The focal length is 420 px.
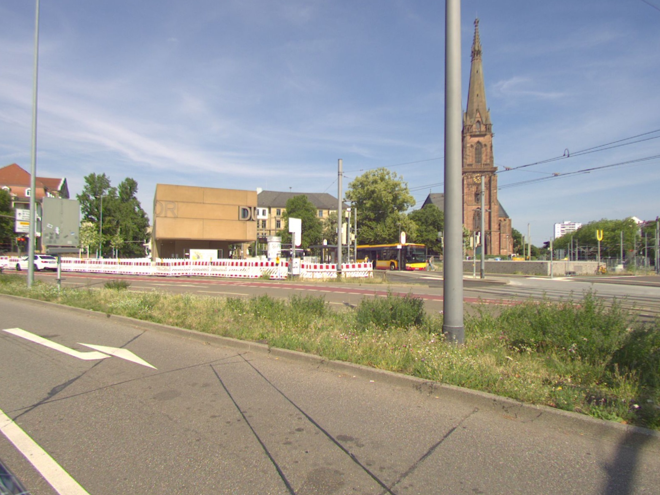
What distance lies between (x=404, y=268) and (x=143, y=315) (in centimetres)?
3655

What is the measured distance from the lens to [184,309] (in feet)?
35.5

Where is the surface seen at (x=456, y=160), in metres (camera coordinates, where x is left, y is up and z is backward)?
(-1.87, 1.25, -6.27)

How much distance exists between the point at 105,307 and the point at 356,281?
14384 mm

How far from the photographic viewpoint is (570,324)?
19.7 feet

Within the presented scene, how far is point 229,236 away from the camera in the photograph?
39335 millimetres

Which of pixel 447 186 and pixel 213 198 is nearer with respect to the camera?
pixel 447 186

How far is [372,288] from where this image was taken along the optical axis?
20.2 metres

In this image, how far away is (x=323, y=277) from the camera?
92.5ft

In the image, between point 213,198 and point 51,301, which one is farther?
point 213,198

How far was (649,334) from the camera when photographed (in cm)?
480

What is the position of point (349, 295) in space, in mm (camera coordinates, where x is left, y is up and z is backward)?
(-743, -1813, -16384)

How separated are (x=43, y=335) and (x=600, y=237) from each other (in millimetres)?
47805

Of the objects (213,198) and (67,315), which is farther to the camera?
(213,198)

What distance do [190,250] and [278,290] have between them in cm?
2598

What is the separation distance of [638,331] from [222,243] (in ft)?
133

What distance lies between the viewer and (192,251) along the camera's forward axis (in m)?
38.7

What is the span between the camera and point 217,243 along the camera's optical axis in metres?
42.8

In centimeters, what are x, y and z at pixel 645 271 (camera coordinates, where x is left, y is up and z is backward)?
(-3437, -261, -4681)

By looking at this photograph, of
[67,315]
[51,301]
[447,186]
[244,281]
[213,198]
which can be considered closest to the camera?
[447,186]

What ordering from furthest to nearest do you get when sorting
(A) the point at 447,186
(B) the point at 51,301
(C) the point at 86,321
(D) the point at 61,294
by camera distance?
(D) the point at 61,294
(B) the point at 51,301
(C) the point at 86,321
(A) the point at 447,186

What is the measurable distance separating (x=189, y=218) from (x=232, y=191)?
4.72 metres

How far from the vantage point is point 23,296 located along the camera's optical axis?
12.8 m
